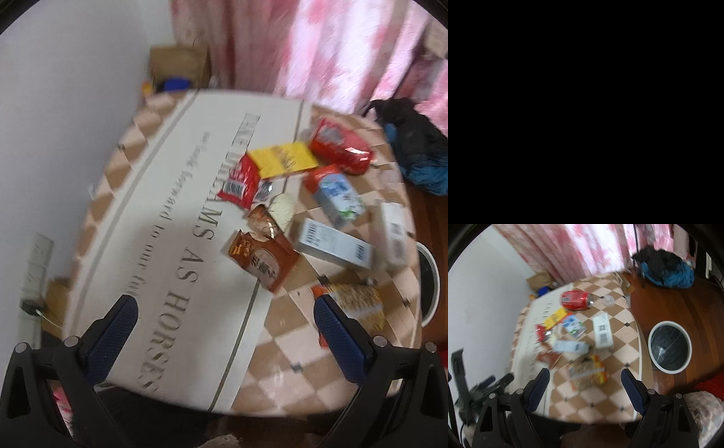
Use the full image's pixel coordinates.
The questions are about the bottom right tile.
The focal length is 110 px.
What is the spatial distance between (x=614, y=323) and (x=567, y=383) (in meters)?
0.230

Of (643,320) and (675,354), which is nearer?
(675,354)

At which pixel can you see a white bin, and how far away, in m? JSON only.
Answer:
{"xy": [670, 344], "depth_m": 0.471}

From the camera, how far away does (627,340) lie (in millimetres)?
279

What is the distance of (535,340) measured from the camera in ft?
1.342

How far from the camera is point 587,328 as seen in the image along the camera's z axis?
1.100ft

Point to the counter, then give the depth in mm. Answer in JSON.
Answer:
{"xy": [603, 398], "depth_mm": 249}

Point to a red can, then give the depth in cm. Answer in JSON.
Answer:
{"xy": [576, 300], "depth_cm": 32.8}

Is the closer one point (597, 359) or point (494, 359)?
point (597, 359)

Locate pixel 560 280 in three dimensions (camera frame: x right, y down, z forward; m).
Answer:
(-0.232, -0.578, 0.894)

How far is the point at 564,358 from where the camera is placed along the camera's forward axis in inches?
13.05

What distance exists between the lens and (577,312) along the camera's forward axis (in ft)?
1.221

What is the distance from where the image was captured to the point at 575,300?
330mm

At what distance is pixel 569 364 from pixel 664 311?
31.72 inches

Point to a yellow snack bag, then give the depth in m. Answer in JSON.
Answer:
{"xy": [587, 372], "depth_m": 0.274}

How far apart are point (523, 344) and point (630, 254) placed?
3.755 ft

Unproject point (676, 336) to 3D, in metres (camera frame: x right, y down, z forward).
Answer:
(0.466, -0.023, 0.395)

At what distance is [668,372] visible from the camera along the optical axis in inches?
12.65

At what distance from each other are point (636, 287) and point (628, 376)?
38.34 inches

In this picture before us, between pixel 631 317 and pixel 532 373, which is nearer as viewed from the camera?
pixel 631 317

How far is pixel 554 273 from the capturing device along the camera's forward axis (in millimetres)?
810
